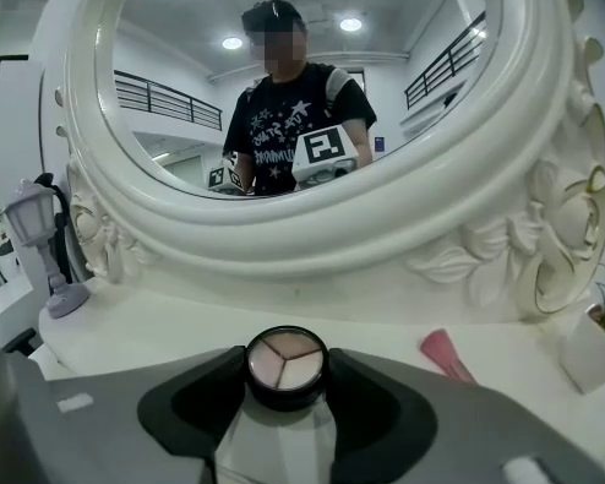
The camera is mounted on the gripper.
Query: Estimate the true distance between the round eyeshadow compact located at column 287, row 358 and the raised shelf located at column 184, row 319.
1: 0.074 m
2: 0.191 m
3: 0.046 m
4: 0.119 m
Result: 4: 0.119 m
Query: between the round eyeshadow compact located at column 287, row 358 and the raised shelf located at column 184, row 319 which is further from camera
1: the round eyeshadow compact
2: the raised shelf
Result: 2: the raised shelf
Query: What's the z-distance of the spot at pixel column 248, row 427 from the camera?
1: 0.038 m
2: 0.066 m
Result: 2: 0.066 m
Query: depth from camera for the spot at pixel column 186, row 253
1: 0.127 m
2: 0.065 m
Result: 1: 0.127 m
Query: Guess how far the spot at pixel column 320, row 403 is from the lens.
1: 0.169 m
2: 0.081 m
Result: 2: 0.081 m
